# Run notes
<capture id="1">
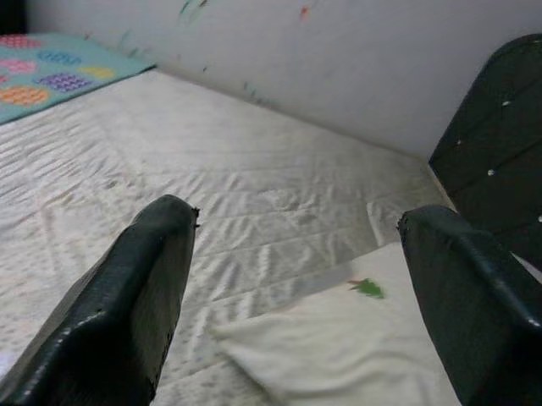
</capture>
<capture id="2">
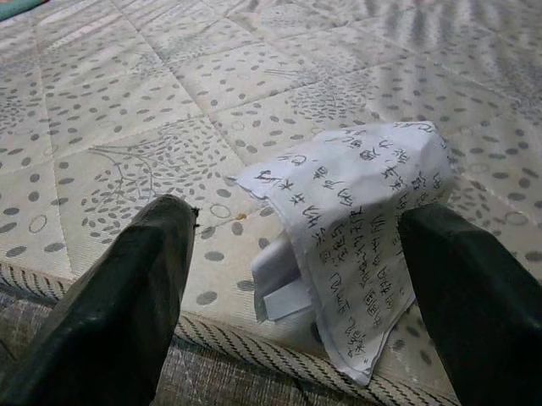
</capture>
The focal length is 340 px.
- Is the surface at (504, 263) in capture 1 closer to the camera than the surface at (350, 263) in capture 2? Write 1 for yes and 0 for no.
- 1
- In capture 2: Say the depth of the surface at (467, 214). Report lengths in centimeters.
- About 17 cm.
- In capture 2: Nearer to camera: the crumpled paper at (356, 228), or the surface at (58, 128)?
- The crumpled paper at (356, 228).
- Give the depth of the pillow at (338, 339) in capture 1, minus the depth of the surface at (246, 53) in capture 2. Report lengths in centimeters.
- 10 cm.
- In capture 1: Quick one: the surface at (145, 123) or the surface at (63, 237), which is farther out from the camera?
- The surface at (145, 123).
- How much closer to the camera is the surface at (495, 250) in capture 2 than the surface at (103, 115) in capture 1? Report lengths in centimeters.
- 93 cm.
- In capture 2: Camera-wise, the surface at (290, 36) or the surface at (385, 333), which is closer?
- The surface at (385, 333).
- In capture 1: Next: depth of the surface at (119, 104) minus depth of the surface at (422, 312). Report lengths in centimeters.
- About 100 cm.
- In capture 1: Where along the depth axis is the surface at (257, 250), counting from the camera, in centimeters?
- About 70 cm.
